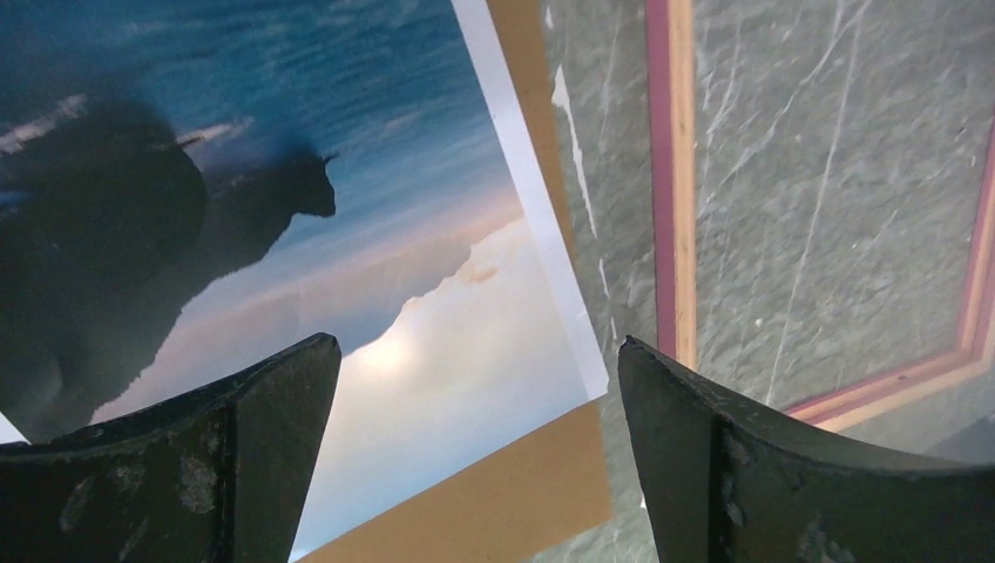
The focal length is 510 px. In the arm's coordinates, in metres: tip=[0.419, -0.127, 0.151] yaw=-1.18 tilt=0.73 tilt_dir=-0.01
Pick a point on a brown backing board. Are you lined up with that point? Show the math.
Brown backing board: at (529, 495)
Spot straight below the gripper: (404, 263)
Gap right in the picture ≈ 0.080 m
Gap up in the picture ≈ -0.166 m
Picture right, in the arm's axes = (cos(yaw), sin(yaw)) = (cos(-1.18), sin(-1.18)) = (0.381, -0.925)
Picture up, in the arm's axes = (-sin(yaw), cos(yaw)) = (0.925, 0.381)
Move = gap right × picture right + gap up × picture up = 0.080 × (0.381, -0.925) + (-0.166) × (0.925, 0.381) = (-0.123, -0.137) m
Target = tip + move = (0.419, -0.127) + (-0.123, -0.137) = (0.296, -0.264) m
Length of the move = √((-0.123)² + (-0.137)²) = 0.184 m
Lined up (within 0.02 m)? 0.184 ≥ 0.02, so no
